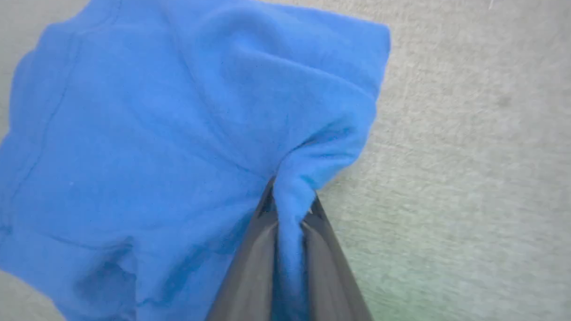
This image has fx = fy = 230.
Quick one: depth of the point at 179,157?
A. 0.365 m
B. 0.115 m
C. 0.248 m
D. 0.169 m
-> B.
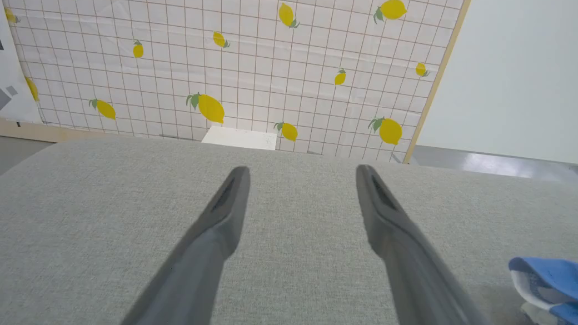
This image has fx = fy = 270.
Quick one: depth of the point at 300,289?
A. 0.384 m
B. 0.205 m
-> B.
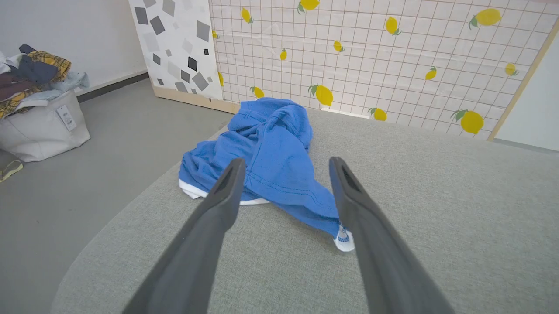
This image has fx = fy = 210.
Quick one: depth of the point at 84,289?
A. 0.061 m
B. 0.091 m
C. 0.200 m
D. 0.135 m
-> C.
